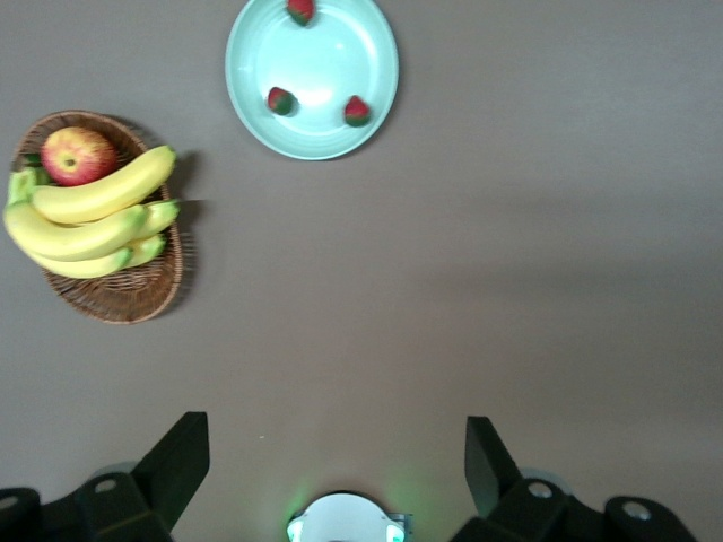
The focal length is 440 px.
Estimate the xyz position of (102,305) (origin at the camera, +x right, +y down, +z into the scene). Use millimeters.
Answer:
(-365, 41, 604)

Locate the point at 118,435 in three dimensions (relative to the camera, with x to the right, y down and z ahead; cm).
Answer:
(-39.4, 25.4, 69.2)

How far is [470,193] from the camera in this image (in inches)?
21.67

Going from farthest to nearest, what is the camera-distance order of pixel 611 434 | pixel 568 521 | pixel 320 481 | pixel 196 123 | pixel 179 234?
pixel 320 481, pixel 611 434, pixel 179 234, pixel 196 123, pixel 568 521

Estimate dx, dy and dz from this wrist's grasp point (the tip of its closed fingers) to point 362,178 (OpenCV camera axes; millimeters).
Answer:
(6, -185, 390)

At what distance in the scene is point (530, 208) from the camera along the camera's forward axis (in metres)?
0.551

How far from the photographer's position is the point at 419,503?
0.691 metres

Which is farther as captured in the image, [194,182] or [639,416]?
[639,416]

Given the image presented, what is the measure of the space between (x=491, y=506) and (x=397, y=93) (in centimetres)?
49.5

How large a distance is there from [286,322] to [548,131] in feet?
1.375

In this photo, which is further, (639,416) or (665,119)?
(639,416)

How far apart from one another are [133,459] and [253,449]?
0.203m

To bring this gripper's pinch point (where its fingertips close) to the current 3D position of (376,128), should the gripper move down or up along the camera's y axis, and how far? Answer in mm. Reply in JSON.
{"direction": "up", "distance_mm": 236}

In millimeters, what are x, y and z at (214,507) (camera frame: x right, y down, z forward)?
(-251, 385, 721)

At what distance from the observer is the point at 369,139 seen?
54.0cm

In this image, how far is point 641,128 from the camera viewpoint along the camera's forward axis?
0.516m

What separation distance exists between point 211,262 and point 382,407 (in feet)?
1.050

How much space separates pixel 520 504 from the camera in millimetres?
100

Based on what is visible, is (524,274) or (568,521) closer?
(568,521)

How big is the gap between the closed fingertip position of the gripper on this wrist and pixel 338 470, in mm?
573

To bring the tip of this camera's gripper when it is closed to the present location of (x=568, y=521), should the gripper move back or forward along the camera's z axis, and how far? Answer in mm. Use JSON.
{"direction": "back", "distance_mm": 66}

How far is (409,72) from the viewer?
516 millimetres

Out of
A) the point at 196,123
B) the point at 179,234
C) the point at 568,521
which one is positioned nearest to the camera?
the point at 568,521

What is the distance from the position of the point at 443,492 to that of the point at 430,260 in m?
0.377

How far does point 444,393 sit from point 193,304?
38.0 cm

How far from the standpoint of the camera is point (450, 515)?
693 millimetres

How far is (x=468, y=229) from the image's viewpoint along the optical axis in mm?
563
